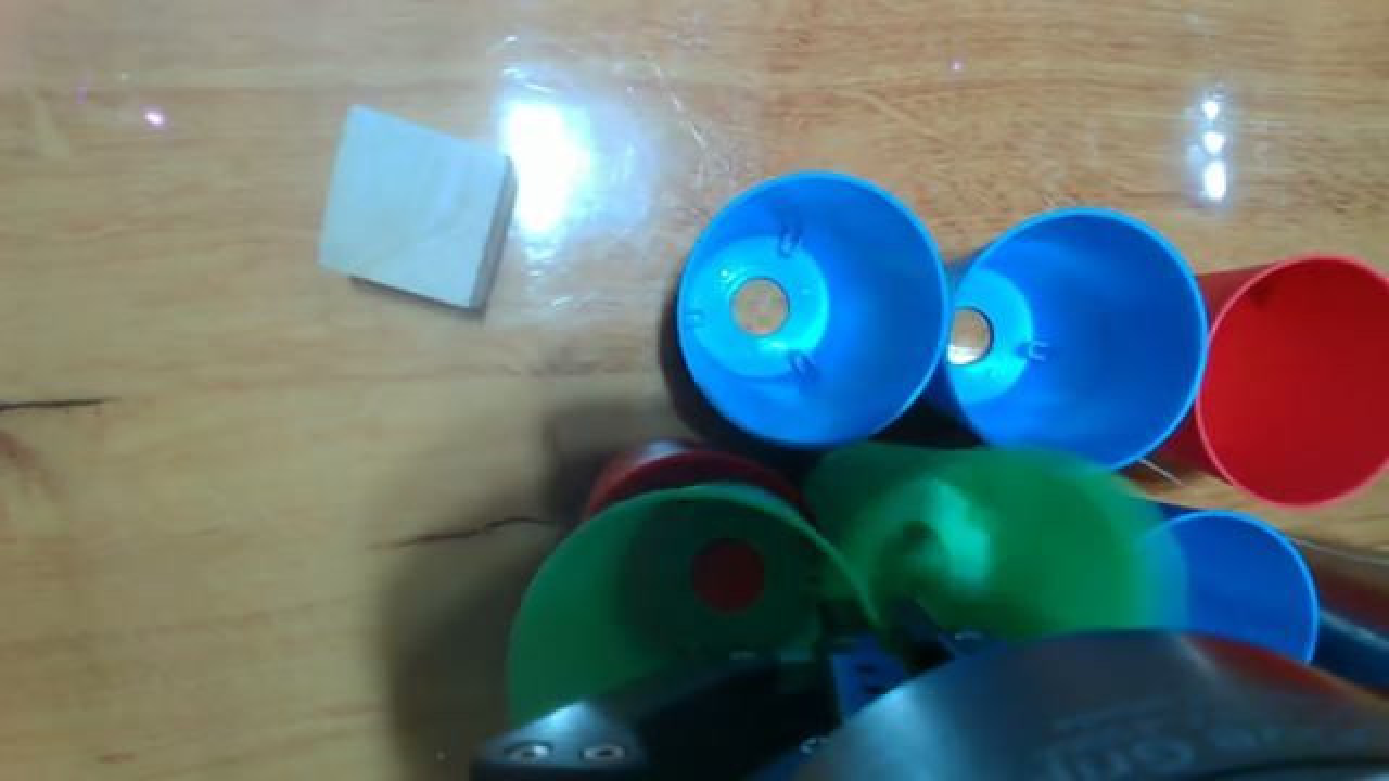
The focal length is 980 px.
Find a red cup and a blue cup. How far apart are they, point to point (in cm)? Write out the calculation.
Red cup: pixel (1285, 426), depth ~ 33.8 cm
Blue cup: pixel (812, 382), depth ~ 35.6 cm
Difference in the image plane ~ 16.1 cm
Depth difference = 35.6 - 33.8 = 1.8 cm
Distance = sqrt(difference in the image plane**2 + depth difference**2) = sqrt(16.1**2 + 1.8**2) = 16.2 cm
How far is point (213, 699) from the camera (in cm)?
35.4
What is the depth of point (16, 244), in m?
0.328
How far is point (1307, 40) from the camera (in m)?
0.378
